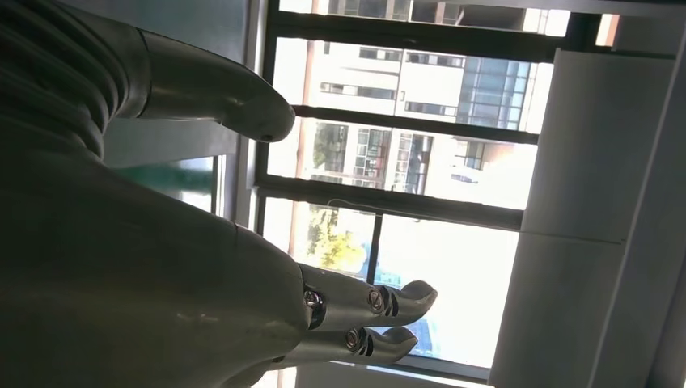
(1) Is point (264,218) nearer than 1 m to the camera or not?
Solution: no
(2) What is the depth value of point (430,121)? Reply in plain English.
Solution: It's roughly 2.45 m from the lens.
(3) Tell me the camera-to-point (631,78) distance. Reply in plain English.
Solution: It's roughly 1.96 m from the lens.
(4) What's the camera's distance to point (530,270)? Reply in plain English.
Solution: 2.26 m.
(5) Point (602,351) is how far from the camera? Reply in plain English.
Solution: The camera is 2.23 m from point (602,351).
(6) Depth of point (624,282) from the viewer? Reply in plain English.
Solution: That's 2.12 m.
